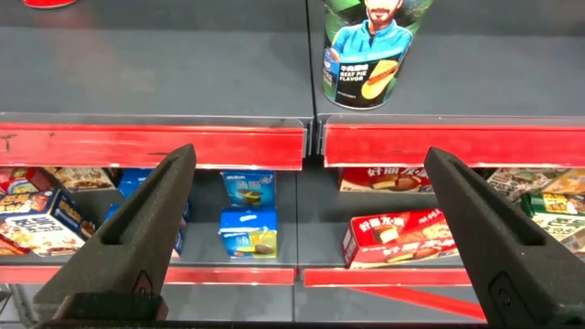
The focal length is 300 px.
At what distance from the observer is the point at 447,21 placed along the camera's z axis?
1.115ft

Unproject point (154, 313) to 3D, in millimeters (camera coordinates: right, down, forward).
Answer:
(-29, 32, 63)

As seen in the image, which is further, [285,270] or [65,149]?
[285,270]

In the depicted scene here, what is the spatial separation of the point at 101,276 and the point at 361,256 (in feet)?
1.64

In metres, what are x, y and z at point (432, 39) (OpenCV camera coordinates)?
(0.152, -0.134, 0.319)

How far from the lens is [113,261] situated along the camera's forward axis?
7.0 cm

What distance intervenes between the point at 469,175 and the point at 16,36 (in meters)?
0.45

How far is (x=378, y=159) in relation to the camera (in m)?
0.27

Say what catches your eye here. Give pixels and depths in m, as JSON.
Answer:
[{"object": "green can", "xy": [371, 46], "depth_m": 0.213}]

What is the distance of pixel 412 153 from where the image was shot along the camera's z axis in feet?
0.87

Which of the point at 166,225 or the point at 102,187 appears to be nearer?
the point at 166,225

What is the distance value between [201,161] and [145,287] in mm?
198

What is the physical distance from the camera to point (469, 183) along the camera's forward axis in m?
0.10

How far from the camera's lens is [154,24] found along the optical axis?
13.46 inches

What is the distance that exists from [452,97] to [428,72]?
0.04 metres

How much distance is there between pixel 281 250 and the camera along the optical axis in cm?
61.3

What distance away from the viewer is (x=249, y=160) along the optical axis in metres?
0.27

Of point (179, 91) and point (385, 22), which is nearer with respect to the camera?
point (385, 22)
